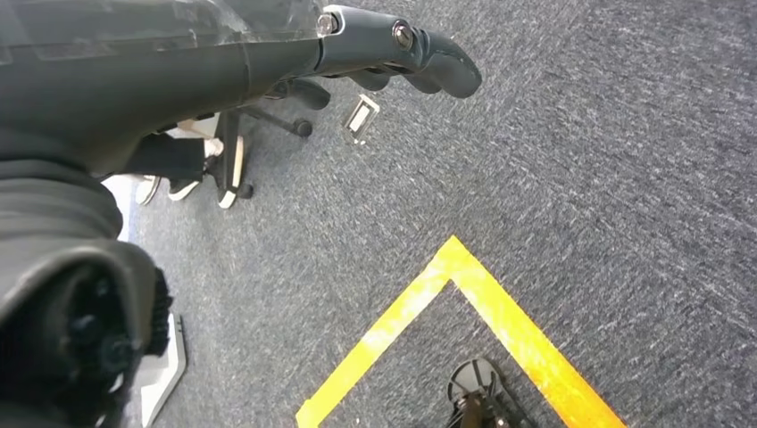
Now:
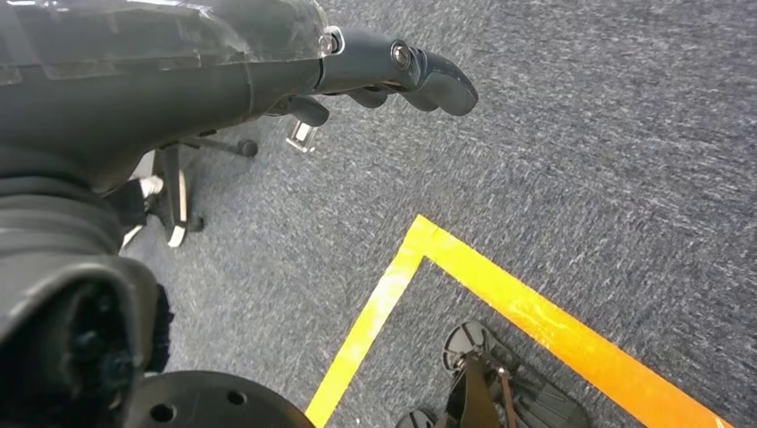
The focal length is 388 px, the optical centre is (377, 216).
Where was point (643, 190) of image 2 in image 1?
[700, 271]
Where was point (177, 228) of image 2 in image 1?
[228, 192]
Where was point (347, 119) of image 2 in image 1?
[402, 119]
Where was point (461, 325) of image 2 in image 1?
[472, 360]
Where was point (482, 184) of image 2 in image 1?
[523, 219]
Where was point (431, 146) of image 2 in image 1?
[479, 167]
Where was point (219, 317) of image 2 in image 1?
[252, 285]
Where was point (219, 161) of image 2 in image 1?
[275, 135]
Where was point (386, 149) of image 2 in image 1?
[433, 159]
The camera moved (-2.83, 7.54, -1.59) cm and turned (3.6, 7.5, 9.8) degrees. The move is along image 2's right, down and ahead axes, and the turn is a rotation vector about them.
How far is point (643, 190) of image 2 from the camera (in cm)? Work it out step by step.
Same point in image 1: (700, 271)
Lens distortion: small
Corrected for the turn = (700, 271) rotated by (-3.6, -7.5, -9.8) degrees = (630, 243)
Shift in y = 243 - 190 = 53 px
Pixels from centre = 243 - 216 = 27 px
Depth = (focal length * move down - pixels from centre * move ahead) / shift = (388 * 7.54 - 27 * (-1.59)) / 53 = (2925.52 - (-42.93)) / 53 = 2968.45 / 53 = 56.0 cm
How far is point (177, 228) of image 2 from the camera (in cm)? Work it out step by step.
Same point in image 1: (228, 192)
Lens distortion: small
Corrected for the turn = (228, 192) rotated by (-3.6, -7.5, -9.8) degrees = (167, 247)
Shift in y = 247 - 228 = 19 px
Pixels from centre = 247 - 216 = 31 px
Depth = (focal length * move down - pixels from centre * move ahead) / shift = (388 * 7.54 - 31 * (-1.59)) / 19 = (2925.52 - (-49.29)) / 19 = 2974.81 / 19 = 156.6 cm
